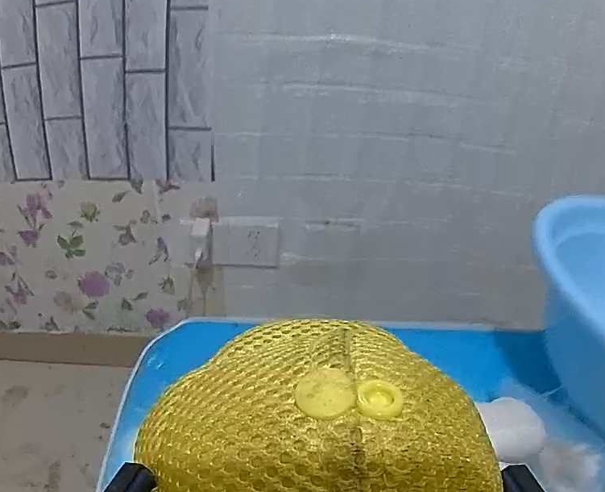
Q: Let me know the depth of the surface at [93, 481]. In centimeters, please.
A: The camera is 78.4 centimeters from the surface at [93, 481].
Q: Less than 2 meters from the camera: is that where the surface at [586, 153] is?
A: yes
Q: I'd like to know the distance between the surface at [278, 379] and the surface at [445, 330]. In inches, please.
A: My estimate is 11.3 inches.
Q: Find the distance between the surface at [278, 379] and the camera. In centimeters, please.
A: It's about 10.2 centimeters away.
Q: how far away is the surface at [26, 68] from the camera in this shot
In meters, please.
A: I'd estimate 0.664 meters.
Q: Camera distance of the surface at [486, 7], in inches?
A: Estimated at 24.5 inches.
